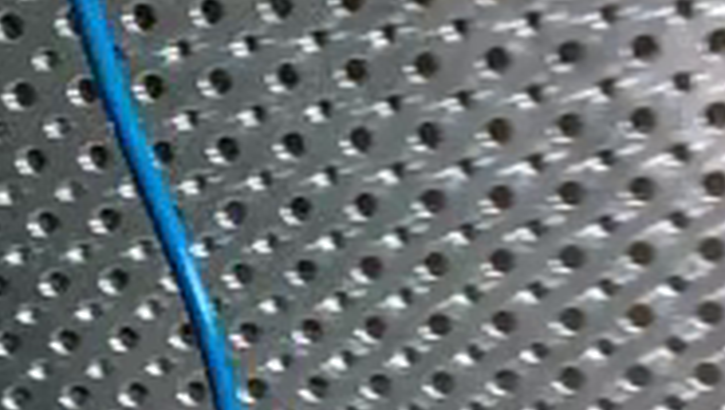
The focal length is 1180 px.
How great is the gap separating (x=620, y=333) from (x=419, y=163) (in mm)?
81

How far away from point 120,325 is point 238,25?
0.102 m

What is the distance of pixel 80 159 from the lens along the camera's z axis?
35.9cm

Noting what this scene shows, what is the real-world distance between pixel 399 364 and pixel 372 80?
0.296 feet

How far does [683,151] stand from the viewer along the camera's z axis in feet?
1.162

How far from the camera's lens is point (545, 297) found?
0.366 metres

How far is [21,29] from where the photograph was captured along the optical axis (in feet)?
1.144

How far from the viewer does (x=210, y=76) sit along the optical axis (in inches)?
13.95

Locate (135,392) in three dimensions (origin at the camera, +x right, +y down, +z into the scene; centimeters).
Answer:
(-7.5, 6.2, 38.5)

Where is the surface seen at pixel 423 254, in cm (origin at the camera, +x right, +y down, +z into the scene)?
(1.9, 1.5, 36.4)

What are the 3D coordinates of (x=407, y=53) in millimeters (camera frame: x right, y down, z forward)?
(13, -43, 347)

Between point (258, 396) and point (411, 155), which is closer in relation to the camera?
point (411, 155)

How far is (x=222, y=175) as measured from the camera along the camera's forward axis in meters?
0.358

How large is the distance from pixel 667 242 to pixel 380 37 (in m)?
0.104

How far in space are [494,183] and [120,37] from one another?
0.385 ft

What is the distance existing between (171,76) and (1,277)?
89 mm

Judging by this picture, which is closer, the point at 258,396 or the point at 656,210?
the point at 656,210

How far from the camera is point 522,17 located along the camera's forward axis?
344mm

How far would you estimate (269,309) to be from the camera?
0.371 metres

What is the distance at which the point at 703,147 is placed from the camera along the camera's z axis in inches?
13.85
